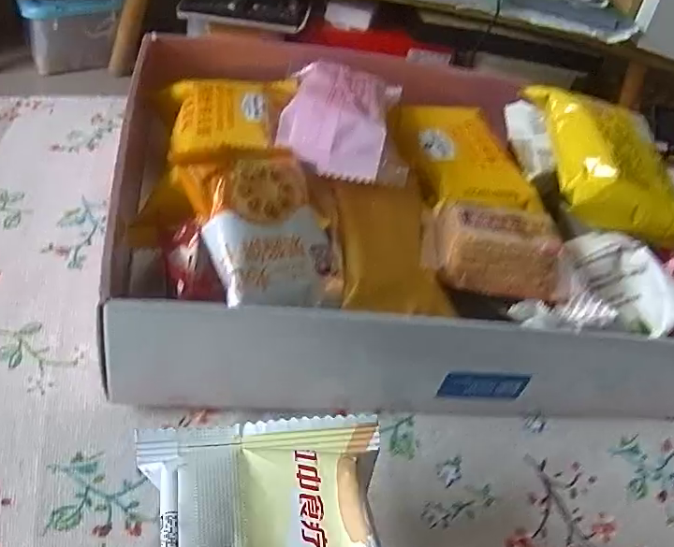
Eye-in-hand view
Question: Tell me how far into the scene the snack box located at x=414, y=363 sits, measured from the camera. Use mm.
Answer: 218mm

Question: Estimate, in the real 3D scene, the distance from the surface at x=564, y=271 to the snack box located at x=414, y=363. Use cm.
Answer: 6.4cm

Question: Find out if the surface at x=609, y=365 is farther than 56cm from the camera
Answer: No

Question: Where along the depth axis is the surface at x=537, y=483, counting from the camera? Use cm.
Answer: 22.6cm

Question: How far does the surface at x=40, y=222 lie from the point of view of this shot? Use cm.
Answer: 28.1cm

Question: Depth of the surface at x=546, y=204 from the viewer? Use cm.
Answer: 30.7cm

